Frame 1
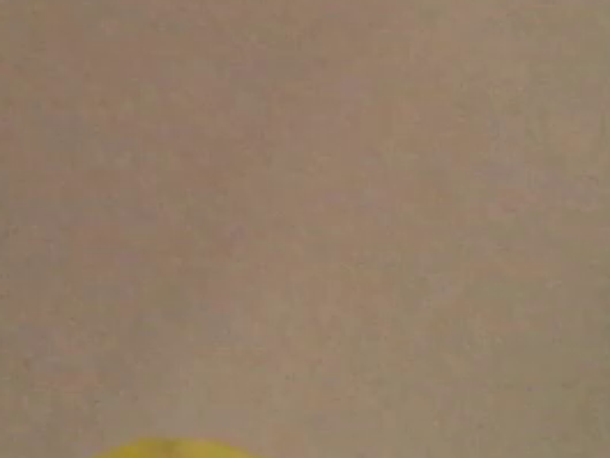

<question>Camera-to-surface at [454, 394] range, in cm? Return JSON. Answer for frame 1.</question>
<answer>{"value_cm": 23.9}</answer>
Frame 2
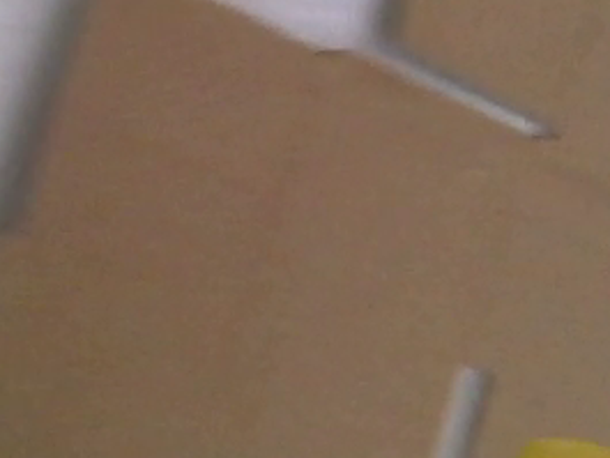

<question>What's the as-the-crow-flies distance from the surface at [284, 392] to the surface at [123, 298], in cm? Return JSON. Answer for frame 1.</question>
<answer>{"value_cm": 4.6}</answer>
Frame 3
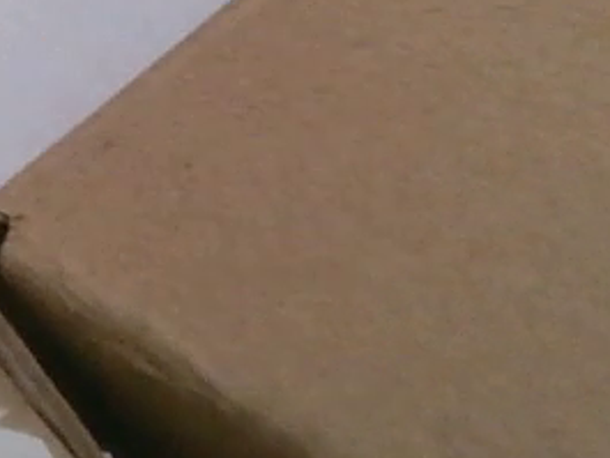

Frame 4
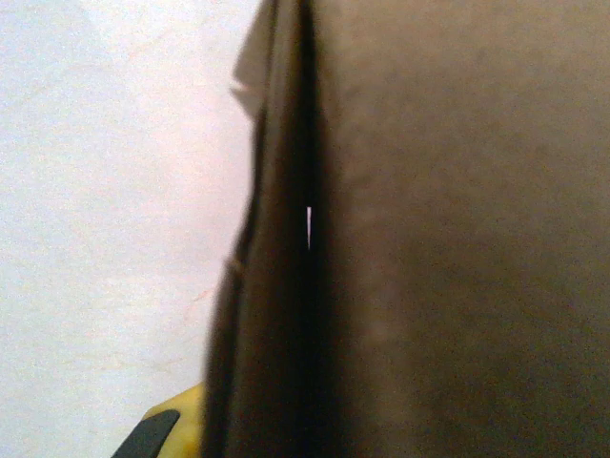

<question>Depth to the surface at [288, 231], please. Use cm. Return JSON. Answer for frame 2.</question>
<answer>{"value_cm": 17.4}</answer>
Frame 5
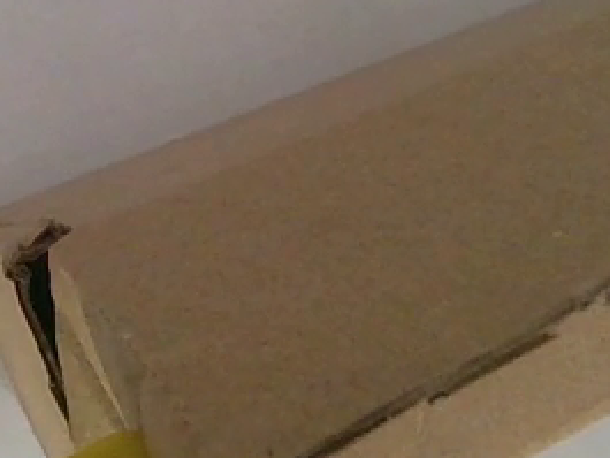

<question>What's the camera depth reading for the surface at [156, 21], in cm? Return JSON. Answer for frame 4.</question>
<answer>{"value_cm": 24.2}</answer>
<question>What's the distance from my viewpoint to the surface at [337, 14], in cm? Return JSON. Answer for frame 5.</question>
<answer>{"value_cm": 29.1}</answer>
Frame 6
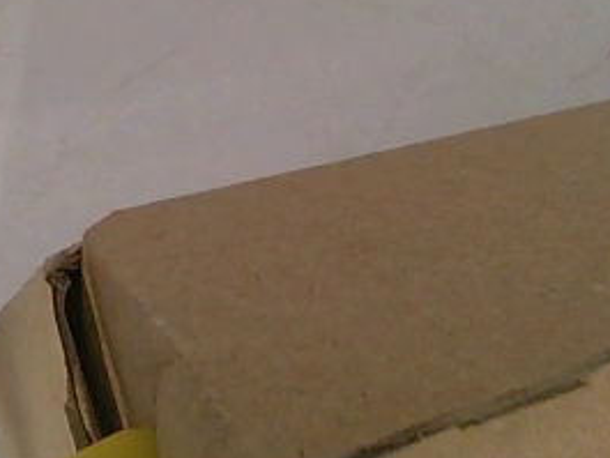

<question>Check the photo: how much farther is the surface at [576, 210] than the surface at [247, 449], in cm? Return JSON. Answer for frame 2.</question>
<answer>{"value_cm": 3.9}</answer>
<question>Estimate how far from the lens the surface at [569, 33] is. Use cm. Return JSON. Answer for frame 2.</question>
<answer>{"value_cm": 20.6}</answer>
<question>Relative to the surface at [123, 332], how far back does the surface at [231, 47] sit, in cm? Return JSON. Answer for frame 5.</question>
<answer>{"value_cm": 18.5}</answer>
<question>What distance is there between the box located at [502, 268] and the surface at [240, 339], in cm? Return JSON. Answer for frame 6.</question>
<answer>{"value_cm": 3.3}</answer>
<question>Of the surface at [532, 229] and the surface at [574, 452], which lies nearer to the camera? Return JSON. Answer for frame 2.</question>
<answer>{"value": "surface at [574, 452]"}</answer>
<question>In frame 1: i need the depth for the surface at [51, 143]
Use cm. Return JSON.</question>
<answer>{"value_cm": 17.9}</answer>
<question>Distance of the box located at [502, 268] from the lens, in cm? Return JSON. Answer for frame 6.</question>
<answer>{"value_cm": 10.7}</answer>
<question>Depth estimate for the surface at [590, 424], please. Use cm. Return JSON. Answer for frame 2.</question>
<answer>{"value_cm": 22.2}</answer>
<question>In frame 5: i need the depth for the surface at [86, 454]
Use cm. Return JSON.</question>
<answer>{"value_cm": 8.7}</answer>
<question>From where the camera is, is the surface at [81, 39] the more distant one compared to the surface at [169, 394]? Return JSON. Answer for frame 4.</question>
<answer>{"value": true}</answer>
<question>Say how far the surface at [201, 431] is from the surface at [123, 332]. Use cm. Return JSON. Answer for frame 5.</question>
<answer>{"value_cm": 1.7}</answer>
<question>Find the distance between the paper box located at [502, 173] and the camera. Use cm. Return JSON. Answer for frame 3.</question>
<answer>{"value_cm": 6.7}</answer>
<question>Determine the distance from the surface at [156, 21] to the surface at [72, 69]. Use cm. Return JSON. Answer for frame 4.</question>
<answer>{"value_cm": 6.1}</answer>
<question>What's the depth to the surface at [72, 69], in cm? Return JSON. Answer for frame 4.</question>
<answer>{"value_cm": 22.5}</answer>
